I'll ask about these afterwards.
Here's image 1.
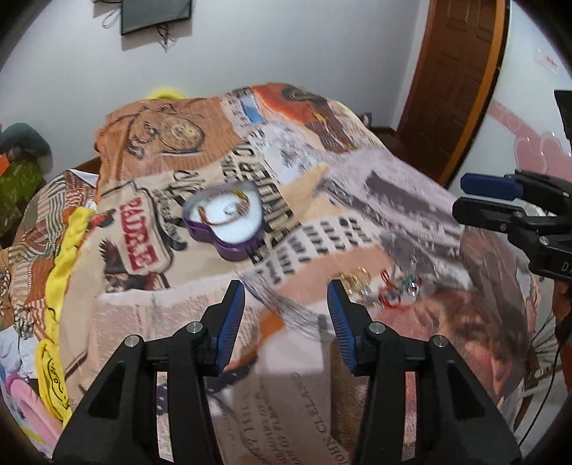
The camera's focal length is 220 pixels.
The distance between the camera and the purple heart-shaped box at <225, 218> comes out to 24.8 centimeters.
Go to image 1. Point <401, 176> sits 35.0 centimeters from the camera.
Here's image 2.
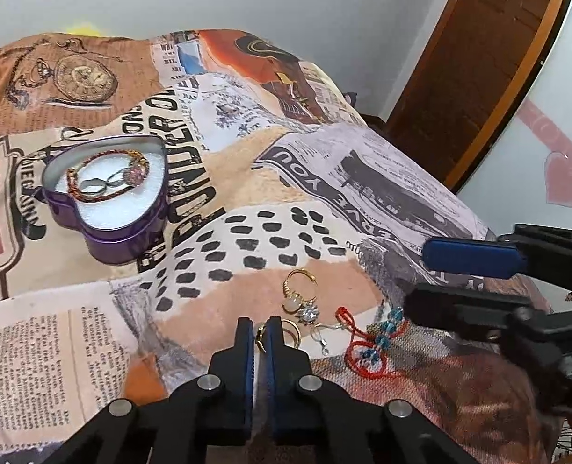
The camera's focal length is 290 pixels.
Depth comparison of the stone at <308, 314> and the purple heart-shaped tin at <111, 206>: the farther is the purple heart-shaped tin.
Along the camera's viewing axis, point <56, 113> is 30.1 centimeters out.
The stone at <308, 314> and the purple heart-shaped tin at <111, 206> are 13.8 centimeters apart.
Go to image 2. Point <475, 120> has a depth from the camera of 142.9 centimeters.
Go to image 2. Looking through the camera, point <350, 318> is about 13.6 centimeters away.
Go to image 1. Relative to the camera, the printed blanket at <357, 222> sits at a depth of 23.9 centimeters.
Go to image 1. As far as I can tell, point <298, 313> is 16.5 centimeters from the camera.
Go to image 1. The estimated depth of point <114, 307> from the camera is 17.2 centimeters.
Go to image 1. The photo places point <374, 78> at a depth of 145.5 centimeters.
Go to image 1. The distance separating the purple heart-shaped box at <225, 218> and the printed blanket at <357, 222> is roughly 15.1 centimeters.
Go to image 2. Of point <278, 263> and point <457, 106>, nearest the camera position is point <278, 263>.
